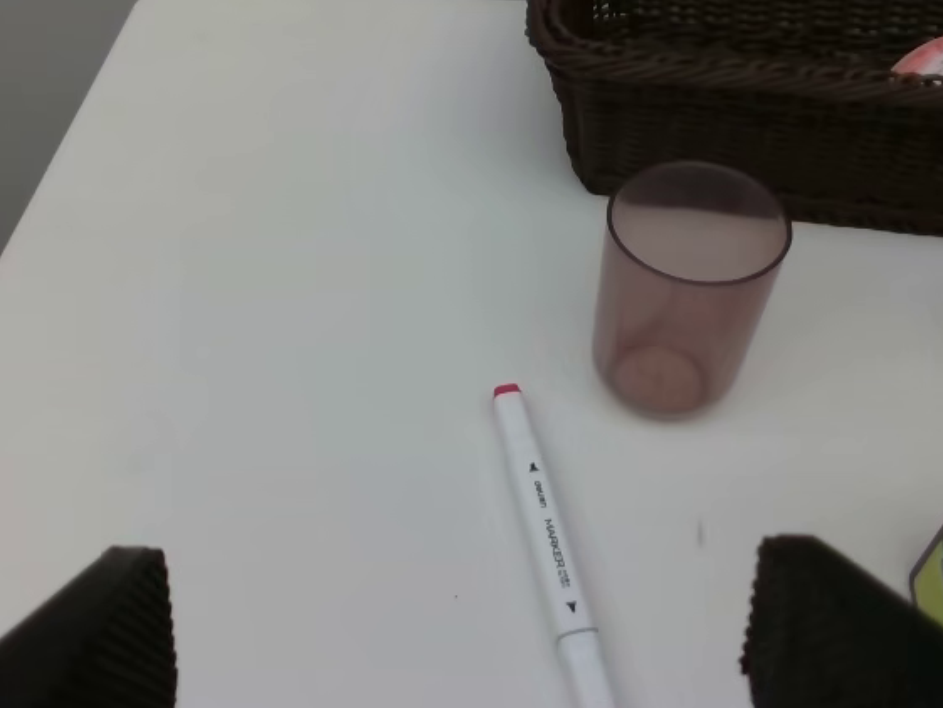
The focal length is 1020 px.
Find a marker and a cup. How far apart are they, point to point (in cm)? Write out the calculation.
Marker: pixel (553, 547), depth ≈ 35.9 cm
Cup: pixel (691, 291), depth ≈ 34.3 cm
Gap across the image ≈ 9.9 cm
Depth gap = 35.9 - 34.3 = 1.6 cm
Total distance = sqrt(gap across the image^2 + depth gap^2) = sqrt(9.9^2 + 1.6^2) = 10.0 cm
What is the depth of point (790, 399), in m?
0.411
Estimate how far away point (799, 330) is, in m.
0.434
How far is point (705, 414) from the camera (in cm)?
40.7
